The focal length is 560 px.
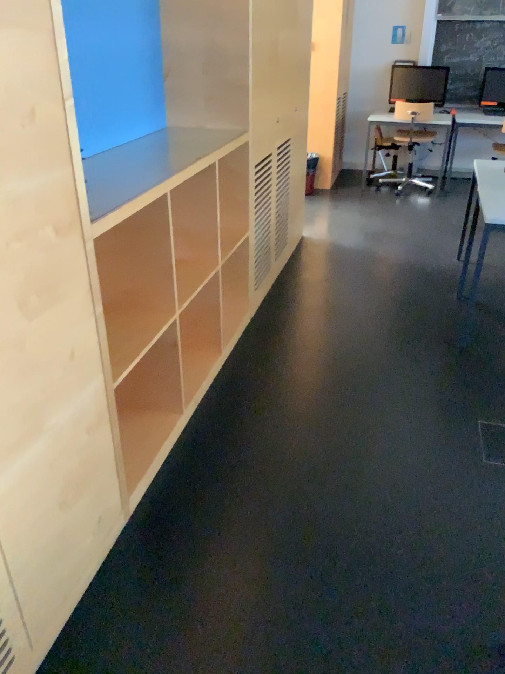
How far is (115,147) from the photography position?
2.45m

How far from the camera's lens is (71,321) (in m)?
1.48

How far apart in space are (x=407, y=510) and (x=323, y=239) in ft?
9.77

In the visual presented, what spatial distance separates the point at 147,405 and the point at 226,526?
2.27 ft

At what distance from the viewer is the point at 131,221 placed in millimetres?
2064

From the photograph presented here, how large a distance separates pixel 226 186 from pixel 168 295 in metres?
0.92

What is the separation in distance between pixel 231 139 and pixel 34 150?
5.90 ft

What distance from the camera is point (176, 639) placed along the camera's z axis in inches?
62.9

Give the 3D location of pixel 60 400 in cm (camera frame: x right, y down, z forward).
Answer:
(-50, 19, 148)

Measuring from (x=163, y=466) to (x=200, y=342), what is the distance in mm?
752

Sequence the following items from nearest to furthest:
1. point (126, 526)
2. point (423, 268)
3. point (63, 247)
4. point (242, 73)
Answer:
point (63, 247) < point (126, 526) < point (242, 73) < point (423, 268)

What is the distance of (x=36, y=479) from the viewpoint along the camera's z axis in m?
1.41

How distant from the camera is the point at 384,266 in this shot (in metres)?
4.13

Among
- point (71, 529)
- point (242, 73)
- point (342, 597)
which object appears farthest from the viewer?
point (242, 73)

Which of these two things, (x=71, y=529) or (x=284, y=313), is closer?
(x=71, y=529)

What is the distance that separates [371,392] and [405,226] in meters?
2.68

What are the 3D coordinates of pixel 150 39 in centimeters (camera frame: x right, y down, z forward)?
(-47, -135, 261)

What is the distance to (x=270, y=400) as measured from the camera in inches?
104

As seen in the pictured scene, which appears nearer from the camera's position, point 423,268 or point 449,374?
point 449,374

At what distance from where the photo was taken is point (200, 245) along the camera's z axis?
2.71 metres

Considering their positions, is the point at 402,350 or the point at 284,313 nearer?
the point at 402,350

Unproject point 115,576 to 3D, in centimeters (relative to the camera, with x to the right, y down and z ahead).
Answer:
(-43, 78, 178)

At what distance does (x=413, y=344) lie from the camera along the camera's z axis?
3109 mm
